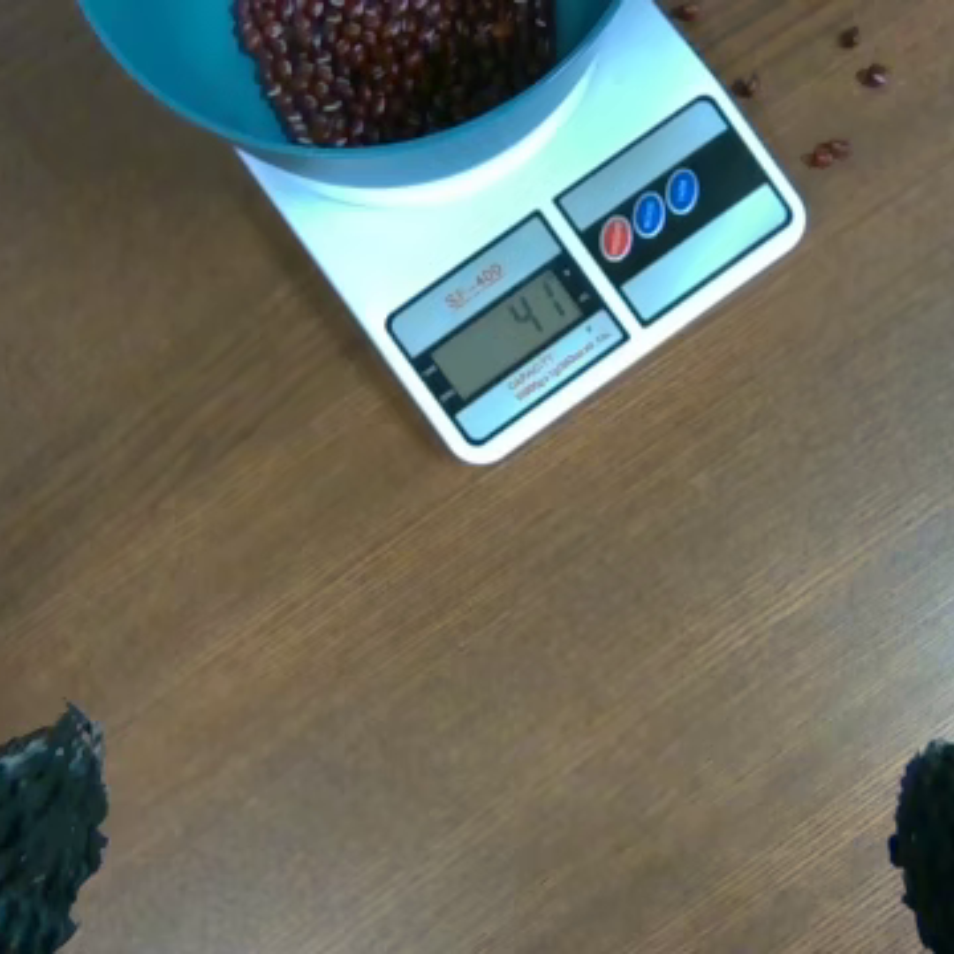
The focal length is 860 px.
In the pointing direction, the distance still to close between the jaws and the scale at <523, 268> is 23 centimetres.
